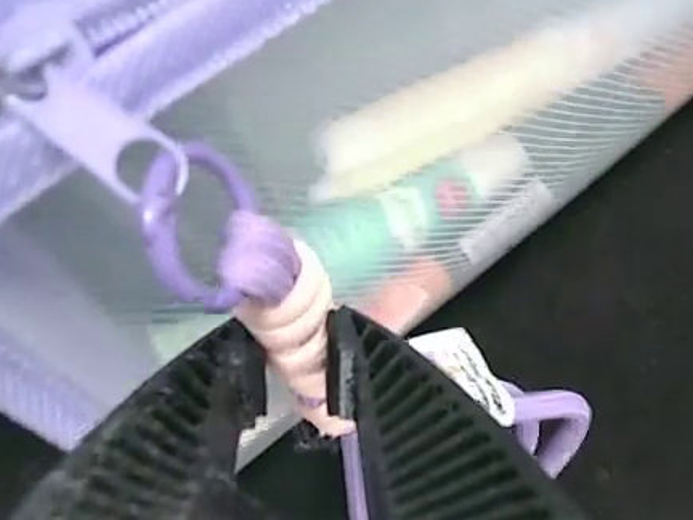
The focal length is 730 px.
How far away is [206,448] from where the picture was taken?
103mm

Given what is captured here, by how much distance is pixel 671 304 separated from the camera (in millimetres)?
232

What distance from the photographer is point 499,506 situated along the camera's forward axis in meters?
0.09

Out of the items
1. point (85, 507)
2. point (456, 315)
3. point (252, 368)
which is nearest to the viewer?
point (85, 507)

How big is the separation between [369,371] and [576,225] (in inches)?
5.16

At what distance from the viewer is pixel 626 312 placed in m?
0.23

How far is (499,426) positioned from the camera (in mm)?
106

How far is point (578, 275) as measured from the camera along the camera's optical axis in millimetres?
225

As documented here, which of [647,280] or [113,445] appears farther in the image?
[647,280]

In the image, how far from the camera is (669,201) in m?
0.23

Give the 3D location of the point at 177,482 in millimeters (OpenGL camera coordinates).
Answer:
(-22, -29, -97)

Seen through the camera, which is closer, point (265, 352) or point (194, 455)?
point (194, 455)

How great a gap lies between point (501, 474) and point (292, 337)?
4.8 cm

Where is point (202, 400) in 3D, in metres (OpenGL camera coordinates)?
(-0.022, -0.022, -0.115)

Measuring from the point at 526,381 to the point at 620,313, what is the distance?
0.04 metres

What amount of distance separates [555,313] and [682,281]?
4.5 centimetres

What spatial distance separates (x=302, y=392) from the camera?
140mm

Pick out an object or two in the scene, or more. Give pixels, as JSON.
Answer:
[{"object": "braided cord", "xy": [292, 320]}, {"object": "zipper slider", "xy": [84, 121]}, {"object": "ring", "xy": [185, 231]}]
